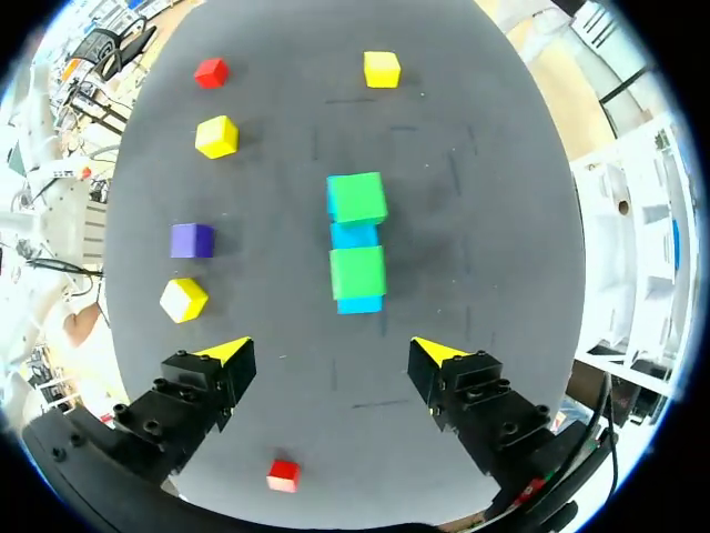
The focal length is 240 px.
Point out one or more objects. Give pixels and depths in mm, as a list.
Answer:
- green cubes [357,271]: 138 mm

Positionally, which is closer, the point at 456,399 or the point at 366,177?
the point at 456,399

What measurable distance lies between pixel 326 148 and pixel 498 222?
17.9 cm

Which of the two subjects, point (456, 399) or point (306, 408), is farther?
point (306, 408)

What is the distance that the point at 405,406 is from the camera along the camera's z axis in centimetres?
19.0

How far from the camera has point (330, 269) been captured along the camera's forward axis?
0.197m

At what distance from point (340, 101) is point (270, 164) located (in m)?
0.096

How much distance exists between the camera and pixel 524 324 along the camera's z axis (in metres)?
0.184

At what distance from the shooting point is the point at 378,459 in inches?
7.44

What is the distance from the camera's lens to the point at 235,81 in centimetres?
20.7

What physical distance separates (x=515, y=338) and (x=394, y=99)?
0.277 metres

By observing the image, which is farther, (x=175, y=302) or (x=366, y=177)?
(x=175, y=302)

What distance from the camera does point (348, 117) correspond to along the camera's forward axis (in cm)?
19.8

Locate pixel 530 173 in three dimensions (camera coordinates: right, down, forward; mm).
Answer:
(214, -95, 185)

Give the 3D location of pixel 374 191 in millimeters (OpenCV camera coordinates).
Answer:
(21, -41, 138)

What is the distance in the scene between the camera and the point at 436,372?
73mm

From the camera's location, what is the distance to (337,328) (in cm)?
19.5

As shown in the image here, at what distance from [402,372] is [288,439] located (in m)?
0.145
